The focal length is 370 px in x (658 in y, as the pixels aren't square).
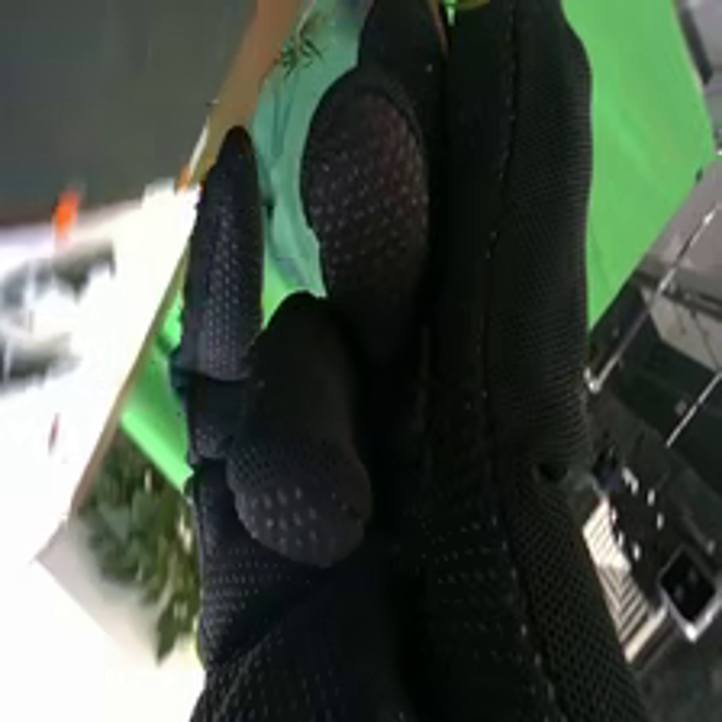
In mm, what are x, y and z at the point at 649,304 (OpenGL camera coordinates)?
(2385, 254, -3022)

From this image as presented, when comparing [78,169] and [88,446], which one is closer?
[78,169]

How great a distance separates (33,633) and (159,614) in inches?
23.79

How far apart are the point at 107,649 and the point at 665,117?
3030mm

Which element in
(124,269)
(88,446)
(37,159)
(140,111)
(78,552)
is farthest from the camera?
(78,552)

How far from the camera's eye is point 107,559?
2.192 metres

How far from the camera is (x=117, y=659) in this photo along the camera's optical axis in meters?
2.149

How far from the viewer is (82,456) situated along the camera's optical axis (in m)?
0.324

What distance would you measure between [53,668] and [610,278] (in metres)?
2.976

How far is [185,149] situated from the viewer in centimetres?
23.5

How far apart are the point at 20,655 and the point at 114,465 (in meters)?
0.690

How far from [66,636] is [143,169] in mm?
2603

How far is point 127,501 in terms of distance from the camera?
7.284ft

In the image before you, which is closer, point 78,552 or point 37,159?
point 37,159

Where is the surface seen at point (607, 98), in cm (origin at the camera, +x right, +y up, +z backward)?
(80.5, 48.5, -119.6)

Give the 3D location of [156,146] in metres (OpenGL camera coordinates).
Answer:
(-0.116, 0.066, -0.201)

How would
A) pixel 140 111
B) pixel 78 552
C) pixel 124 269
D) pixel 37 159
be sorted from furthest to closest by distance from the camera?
pixel 78 552 > pixel 124 269 > pixel 140 111 > pixel 37 159

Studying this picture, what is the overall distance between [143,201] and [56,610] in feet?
8.410

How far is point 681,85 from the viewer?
1179mm

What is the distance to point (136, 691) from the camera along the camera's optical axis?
2.195 metres

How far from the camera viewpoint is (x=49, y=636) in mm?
2022

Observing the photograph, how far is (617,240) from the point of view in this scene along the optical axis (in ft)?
4.242
